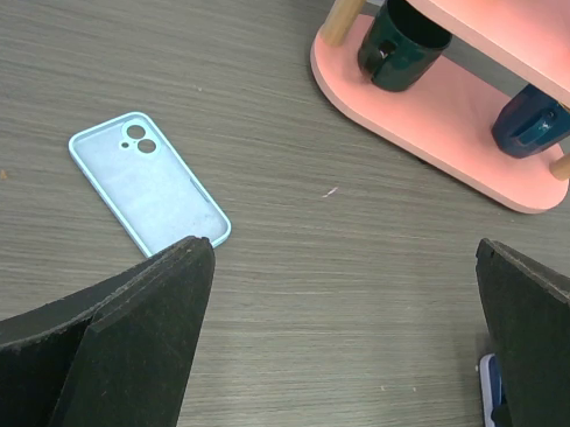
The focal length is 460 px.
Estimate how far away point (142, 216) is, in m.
0.40
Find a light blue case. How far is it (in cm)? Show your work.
Position in the image: (149, 183)
Edge pixels: (114, 214), (183, 162)
Apparent span = √((183 − 114)² + (214 − 162)²) = 86 px
Real span ≈ 7.7 cm
Depth = focal length × real span / apparent span = 460 × 7.7 / 86 = 41.2 cm
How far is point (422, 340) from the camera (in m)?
0.46
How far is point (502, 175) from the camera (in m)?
0.58
